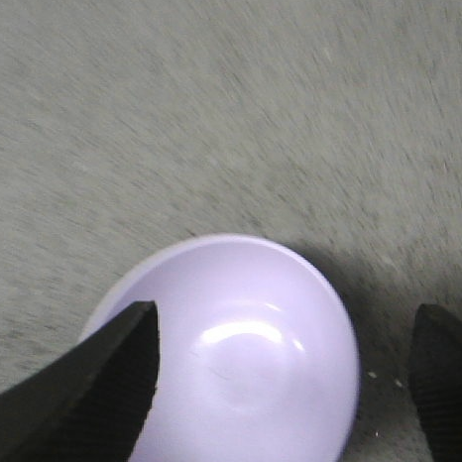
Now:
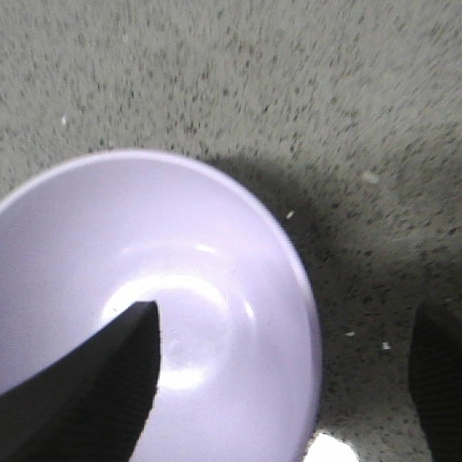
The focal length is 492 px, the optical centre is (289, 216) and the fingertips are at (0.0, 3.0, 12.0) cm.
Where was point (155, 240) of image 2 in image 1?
[235, 300]
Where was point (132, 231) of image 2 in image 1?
[219, 293]
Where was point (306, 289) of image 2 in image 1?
[350, 335]
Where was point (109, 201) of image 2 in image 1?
[207, 272]
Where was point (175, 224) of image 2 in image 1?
[251, 288]
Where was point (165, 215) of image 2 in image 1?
[244, 282]
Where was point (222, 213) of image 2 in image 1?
[287, 280]
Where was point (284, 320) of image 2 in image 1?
[329, 362]
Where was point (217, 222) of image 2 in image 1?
[282, 287]
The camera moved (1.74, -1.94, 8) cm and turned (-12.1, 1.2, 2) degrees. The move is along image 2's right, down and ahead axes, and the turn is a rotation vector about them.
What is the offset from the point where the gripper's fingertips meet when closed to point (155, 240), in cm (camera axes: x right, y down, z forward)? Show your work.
Match in image 1: (235, 300)
Lens distortion: small
Without the rotation = (235, 300) rotated by (12.1, -1.2, -2) degrees = (226, 197)
Disparity in x = 226 - 155 = 71 px
Pixels from centre = 226 - 289 = -63 px
Depth = (focal length * move right - pixels from centre * move ahead) / disparity = (492 * 1.74 - (-63) * 8) / 71 = (856.08 - (-504)) / 71 = 1360.08 / 71 = 19.2 cm
Right of the camera = (x - centre x) * depth / focal length = (155 - 289) * 19.2 / 492 = -5.2 cm
Down from the camera = (y - centre y) * depth / focal length = (240 - 216) * 19.2 / 492 = 0.9 cm
Offset = (right, down, depth) - fingertips = (-5.2, 0.9, 19.2) - (0.0, 3.0, 12.0) = (-5.2, -2.1, 7.2) cm
Would closing now pinch that exact spot? no
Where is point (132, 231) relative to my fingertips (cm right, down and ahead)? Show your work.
Match in image 1: (219, 293)
Lens distortion: small
Without the rotation = (219, 293) rotated by (12.1, -1.2, -2) degrees = (210, 191)
Disparity in x = 210 - 132 = 78 px
Pixels from centre = 210 - 289 = -79 px
Depth = (focal length * move right - pixels from centre * move ahead) / disparity = (492 * 1.74 - (-79) * 8) / 78 = (856.08 - (-632)) / 78 = 1488.08 / 78 = 19.1 cm
Right of the camera = (x - centre x) * depth / focal length = (132 - 289) * 19.1 / 492 = -6.1 cm
Down from the camera = (y - centre y) * depth / focal length = (231 - 216) * 19.1 / 492 = 0.6 cm
Offset = (right, down, depth) - fingertips = (-6.1, 0.6, 19.1) - (0.0, 3.0, 12.0) = (-6.1, -2.4, 7.1) cm
Would closing now pinch that exact spot? no
